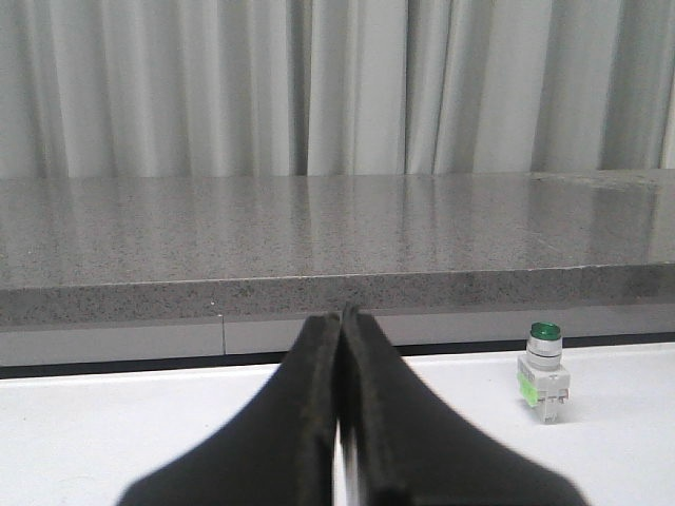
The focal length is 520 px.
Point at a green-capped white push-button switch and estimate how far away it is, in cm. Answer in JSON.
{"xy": [543, 372], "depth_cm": 43.1}
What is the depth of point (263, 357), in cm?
54.9
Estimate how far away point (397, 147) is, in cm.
112.7
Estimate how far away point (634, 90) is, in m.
1.188
